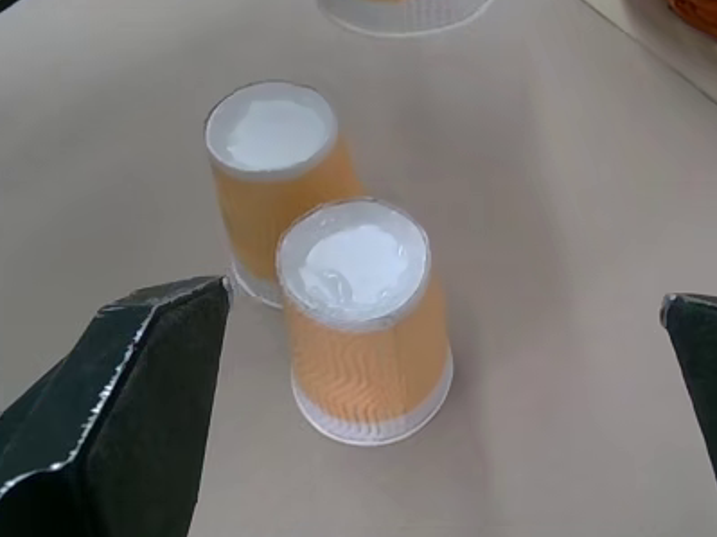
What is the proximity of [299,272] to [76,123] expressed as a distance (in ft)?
0.753

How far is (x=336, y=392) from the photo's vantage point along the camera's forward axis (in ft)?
0.868

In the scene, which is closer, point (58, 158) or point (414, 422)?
point (414, 422)

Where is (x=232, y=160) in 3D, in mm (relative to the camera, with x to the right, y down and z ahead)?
(-47, -41, 271)

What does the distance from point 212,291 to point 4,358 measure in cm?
26.8

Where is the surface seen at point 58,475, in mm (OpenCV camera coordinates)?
(-24, 17, 58)

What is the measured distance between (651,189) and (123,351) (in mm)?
335

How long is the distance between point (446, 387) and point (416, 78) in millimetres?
195

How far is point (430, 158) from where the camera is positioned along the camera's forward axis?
37.2 centimetres

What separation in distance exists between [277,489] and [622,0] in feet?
1.164

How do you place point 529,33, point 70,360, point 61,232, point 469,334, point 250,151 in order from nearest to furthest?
point 70,360 → point 250,151 → point 469,334 → point 61,232 → point 529,33

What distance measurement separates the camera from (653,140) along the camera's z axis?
1.215ft

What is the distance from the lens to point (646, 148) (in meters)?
0.367

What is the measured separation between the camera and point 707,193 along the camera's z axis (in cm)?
34.9

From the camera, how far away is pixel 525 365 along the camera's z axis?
0.305 metres

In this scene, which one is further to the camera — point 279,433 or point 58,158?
point 58,158

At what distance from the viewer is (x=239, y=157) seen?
273 mm

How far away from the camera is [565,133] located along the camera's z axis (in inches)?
14.84

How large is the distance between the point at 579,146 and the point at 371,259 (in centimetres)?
18.5

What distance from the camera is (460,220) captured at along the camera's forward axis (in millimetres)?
349

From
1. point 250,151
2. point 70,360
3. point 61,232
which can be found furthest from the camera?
point 61,232

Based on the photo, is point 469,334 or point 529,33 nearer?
point 469,334

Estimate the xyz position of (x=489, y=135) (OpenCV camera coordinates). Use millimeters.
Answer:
(71, -72, 379)
